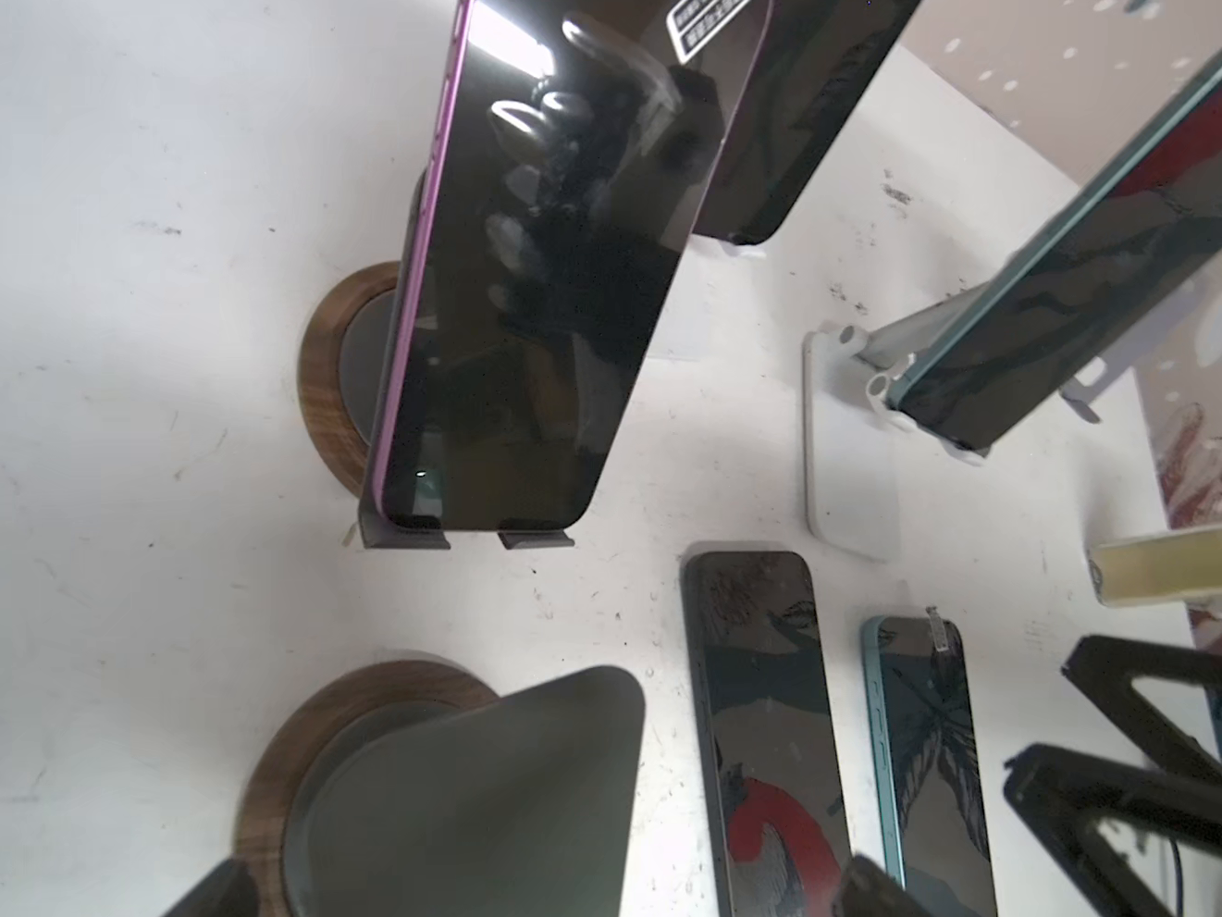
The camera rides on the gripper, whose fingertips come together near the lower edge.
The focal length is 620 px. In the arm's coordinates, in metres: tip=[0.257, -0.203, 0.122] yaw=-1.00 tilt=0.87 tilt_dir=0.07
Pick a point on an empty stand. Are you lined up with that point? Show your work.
Empty stand: at (473, 851)
Where the gripper would land, going straight down: (477, 852)
Error right in the image ≈ -0.001 m
Error up in the image ≈ -0.001 m
Image right, in the arm's axes = (cos(yaw), sin(yaw)) = (cos(-1.00), sin(-1.00)) = (0.540, -0.841)
Image up, in the arm's axes = (-sin(yaw), cos(yaw)) = (0.841, 0.540)
Move = error right × image right + error up × image up = -0.001 × (0.540, -0.841) + (-0.001) × (0.841, 0.540) = (-0.001, 0.000) m
New position = tip + move = (0.257, -0.203) + (-0.001, 0.000) = (0.256, -0.203) m
Length of the move = √((-0.001)² + 0.000²) = 0.001 m
Lined up (within 0.02 m)? 0.001 < 0.02, so yes
